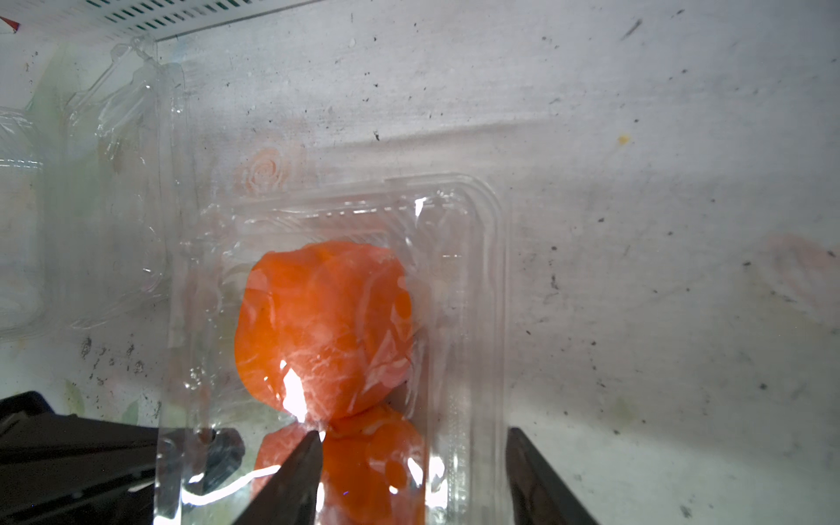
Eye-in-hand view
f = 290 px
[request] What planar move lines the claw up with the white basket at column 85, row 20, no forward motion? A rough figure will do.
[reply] 26 centimeters left and 15 centimeters up to line up with the white basket at column 85, row 20.
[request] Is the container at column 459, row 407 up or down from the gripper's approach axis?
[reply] In the end effector's frame, the vertical direction toward the container at column 459, row 407 is down.
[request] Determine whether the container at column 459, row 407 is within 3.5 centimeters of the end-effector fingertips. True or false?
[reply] False.
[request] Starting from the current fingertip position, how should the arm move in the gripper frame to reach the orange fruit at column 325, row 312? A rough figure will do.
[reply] The orange fruit at column 325, row 312 is 3 centimeters left, 2 centimeters up and 3 centimeters forward.
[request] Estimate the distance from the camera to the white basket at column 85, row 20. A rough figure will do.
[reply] Looks like 23 centimeters.
